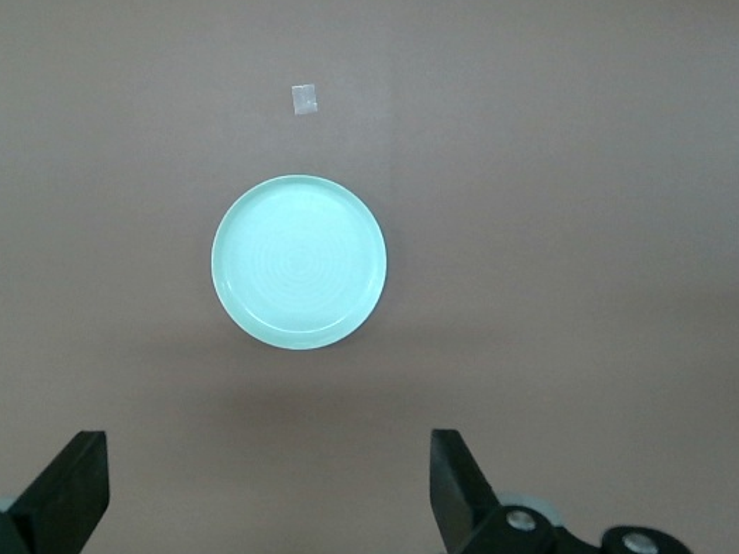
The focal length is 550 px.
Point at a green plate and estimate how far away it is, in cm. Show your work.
Pixel: (301, 261)
Opposite edges: (210, 262), (387, 262)
Span in pixels = 387 - 210 = 177 px
Real span ≈ 18.3 cm
Distance from the camera = focal length · real span / span in pixels = 550 · 18.3 / 177 = 56.9 cm
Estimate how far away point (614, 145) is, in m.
0.563
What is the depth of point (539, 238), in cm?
57.4
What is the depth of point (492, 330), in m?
0.581
